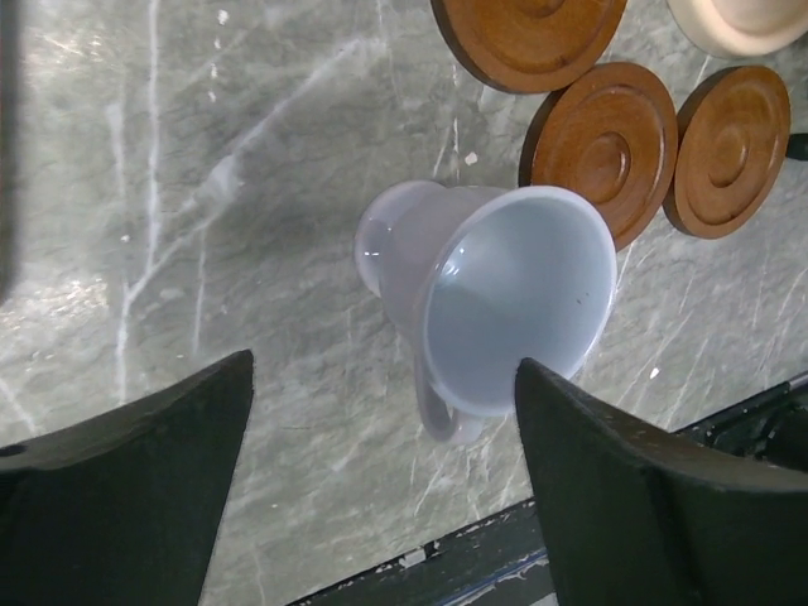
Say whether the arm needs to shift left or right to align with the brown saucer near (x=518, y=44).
right
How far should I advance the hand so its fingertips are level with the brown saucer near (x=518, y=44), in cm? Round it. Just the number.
16
